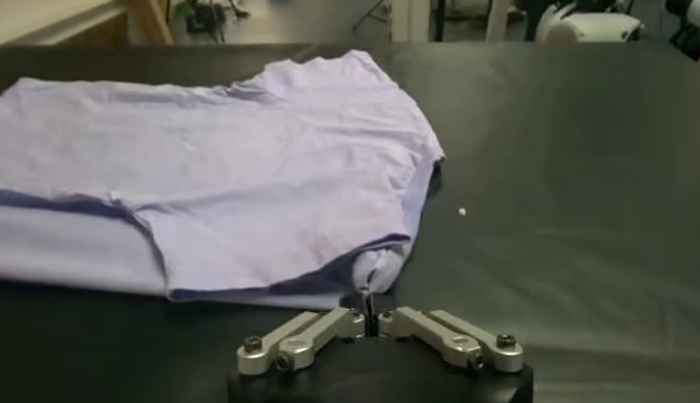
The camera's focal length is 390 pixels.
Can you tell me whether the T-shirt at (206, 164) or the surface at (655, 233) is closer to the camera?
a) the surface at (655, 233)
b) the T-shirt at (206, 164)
a) the surface at (655, 233)
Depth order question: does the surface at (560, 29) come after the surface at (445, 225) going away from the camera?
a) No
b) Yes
b) Yes
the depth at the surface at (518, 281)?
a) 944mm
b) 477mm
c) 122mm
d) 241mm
d) 241mm
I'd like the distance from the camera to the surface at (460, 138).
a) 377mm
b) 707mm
a) 377mm
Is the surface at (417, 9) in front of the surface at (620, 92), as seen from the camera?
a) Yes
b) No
b) No
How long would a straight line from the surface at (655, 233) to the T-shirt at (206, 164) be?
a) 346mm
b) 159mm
a) 346mm
